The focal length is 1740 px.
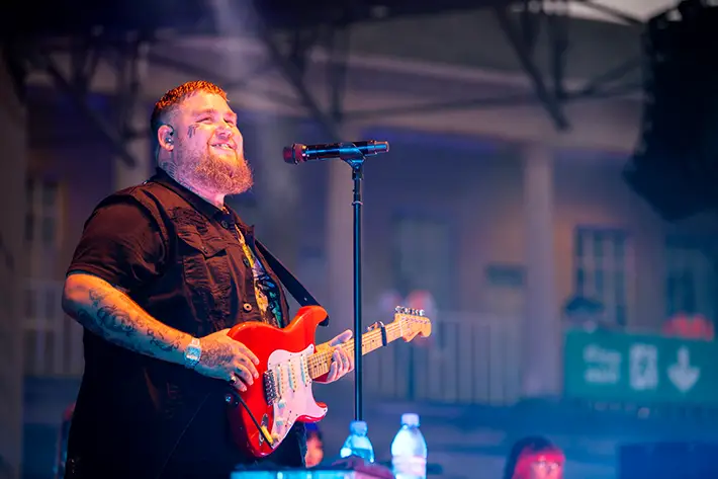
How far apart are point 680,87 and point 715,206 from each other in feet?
4.27

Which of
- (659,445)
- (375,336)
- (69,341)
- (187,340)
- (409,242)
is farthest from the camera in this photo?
(409,242)

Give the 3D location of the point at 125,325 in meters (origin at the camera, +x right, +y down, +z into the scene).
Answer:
(-0.82, 0.30, 6.10)

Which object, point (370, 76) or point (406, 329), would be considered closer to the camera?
point (406, 329)

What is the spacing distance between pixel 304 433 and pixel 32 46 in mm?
11336

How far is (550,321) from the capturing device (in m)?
27.8

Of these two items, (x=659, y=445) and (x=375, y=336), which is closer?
(x=375, y=336)

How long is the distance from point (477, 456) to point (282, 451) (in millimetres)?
10530

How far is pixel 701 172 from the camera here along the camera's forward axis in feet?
59.3

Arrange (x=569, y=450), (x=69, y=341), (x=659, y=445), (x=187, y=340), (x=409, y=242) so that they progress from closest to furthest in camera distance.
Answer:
(x=187, y=340), (x=659, y=445), (x=569, y=450), (x=69, y=341), (x=409, y=242)

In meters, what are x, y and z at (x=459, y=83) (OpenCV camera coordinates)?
(1.62, -2.51, 28.06)

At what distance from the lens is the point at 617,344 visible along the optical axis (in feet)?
69.2

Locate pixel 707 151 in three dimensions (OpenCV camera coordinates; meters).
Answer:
(3.56, -0.90, 17.80)

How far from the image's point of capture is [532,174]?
2865cm

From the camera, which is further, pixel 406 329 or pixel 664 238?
pixel 664 238

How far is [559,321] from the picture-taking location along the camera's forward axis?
98.8ft

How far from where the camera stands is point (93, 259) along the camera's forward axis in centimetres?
618

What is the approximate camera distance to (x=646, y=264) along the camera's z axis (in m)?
33.0

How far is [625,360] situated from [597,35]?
10.4 metres

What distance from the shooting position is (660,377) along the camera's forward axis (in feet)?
70.3

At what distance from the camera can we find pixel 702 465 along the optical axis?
11.1m

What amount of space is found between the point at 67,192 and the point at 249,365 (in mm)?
22078

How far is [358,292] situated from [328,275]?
18.8 metres
